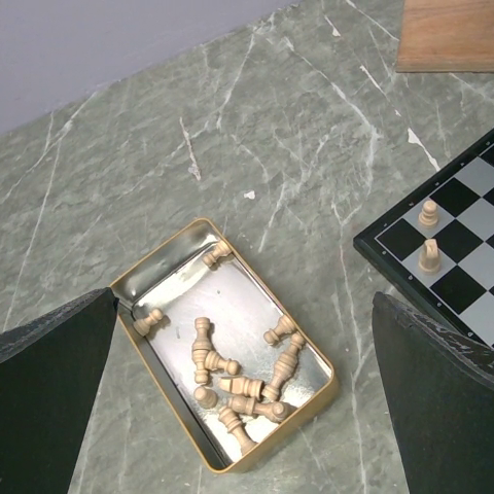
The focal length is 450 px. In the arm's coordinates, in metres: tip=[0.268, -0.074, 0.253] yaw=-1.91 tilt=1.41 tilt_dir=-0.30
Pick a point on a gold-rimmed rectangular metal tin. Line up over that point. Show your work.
Gold-rimmed rectangular metal tin: at (247, 298)
Going straight down, the gripper lands at: (315, 414)
Offset right in the picture ≈ -0.060 m
Offset up in the picture ≈ 0.107 m
Picture right, in the arm's axes = (cos(yaw), sin(yaw)) = (cos(-1.91), sin(-1.91)) = (-0.333, -0.943)
Picture up, in the arm's axes = (-sin(yaw), cos(yaw)) = (0.943, -0.333)
Move = offset right · picture right + offset up · picture up = -0.060 · (-0.333, -0.943) + 0.107 · (0.943, -0.333) = (0.121, 0.021) m
New position = tip + move = (0.268, -0.074) + (0.121, 0.021) = (0.389, -0.053) m
Distance to move = √(0.121² + 0.021²) = 0.123 m
Lined up before moving (within 0.02 m)? 0.123 ≥ 0.02, so no
